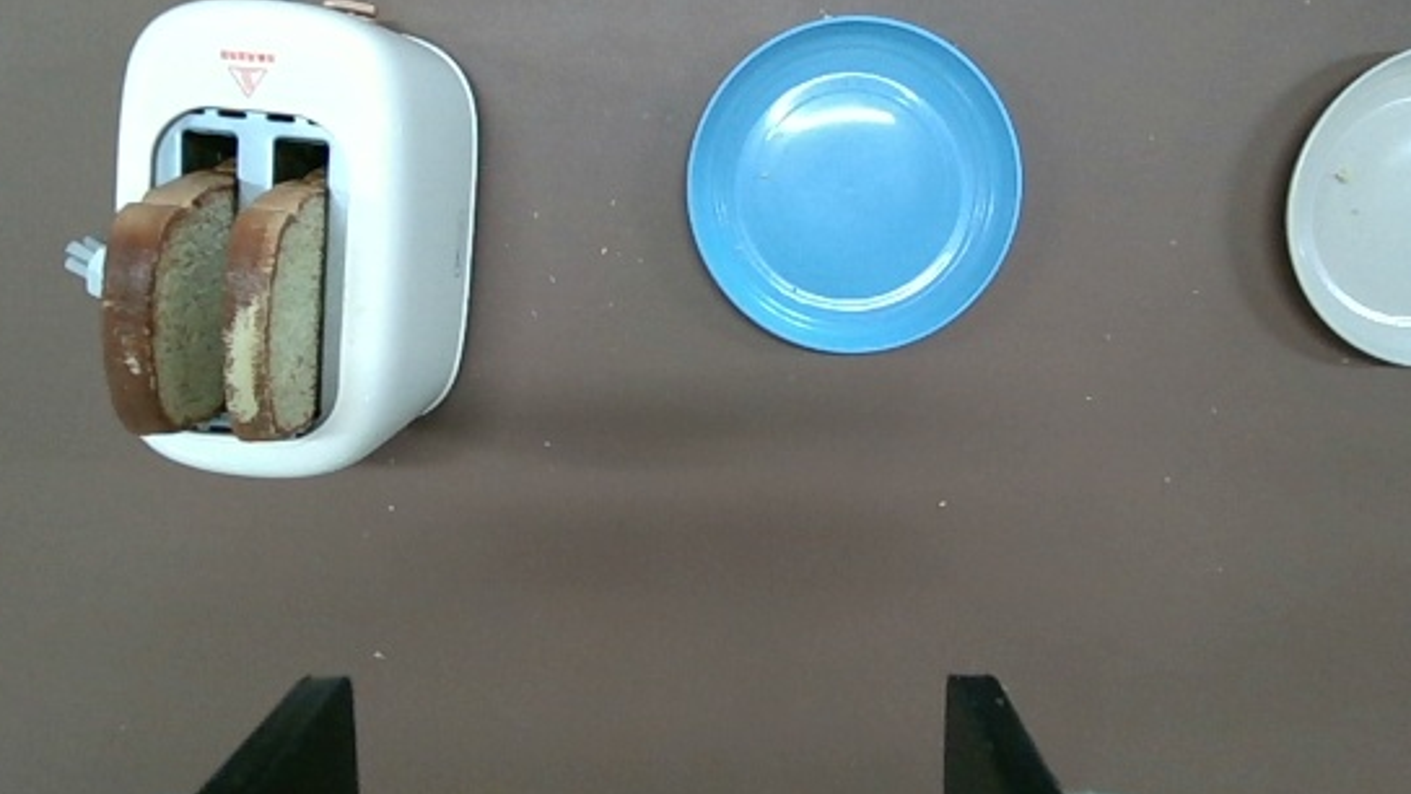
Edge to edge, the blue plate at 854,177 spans 197 mm.
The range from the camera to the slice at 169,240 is 401 mm.
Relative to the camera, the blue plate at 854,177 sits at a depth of 610 mm.
